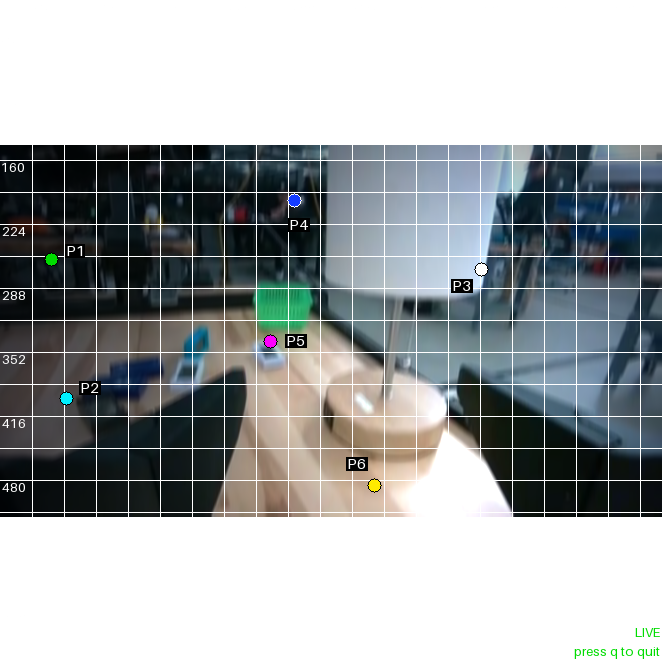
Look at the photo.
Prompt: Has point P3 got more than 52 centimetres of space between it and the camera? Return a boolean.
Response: false

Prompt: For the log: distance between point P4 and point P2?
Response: 442.0 centimetres

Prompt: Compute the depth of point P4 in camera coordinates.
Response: 443.0 centimetres

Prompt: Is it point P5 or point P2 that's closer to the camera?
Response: point P2

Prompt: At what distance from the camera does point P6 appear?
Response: 30.9 centimetres

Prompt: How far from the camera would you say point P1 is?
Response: 140.0 centimetres

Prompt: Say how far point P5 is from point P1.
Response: 139.5 centimetres

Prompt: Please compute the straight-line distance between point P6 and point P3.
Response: 21.8 centimetres

